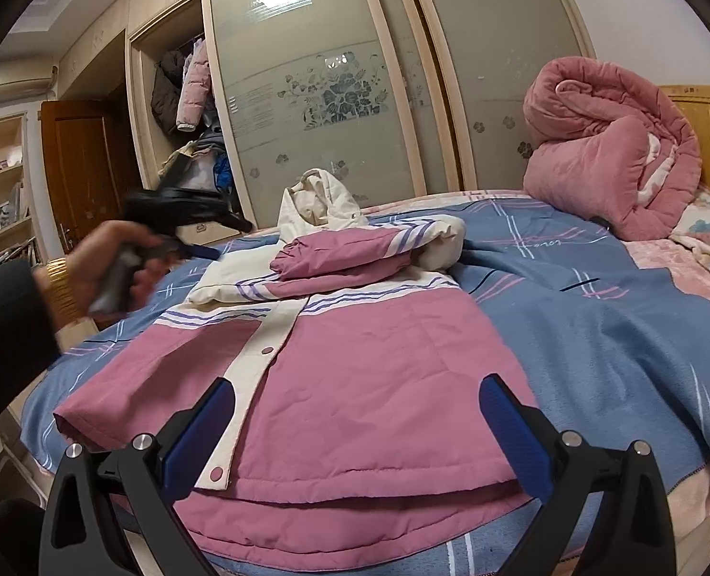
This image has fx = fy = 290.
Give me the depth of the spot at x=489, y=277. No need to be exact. About 38 cm
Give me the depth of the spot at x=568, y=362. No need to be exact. About 22 cm
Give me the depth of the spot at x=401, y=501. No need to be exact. About 16 cm
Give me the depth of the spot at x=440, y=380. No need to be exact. About 22 cm
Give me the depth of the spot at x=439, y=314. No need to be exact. About 31 cm
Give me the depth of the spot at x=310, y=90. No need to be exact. About 103 cm
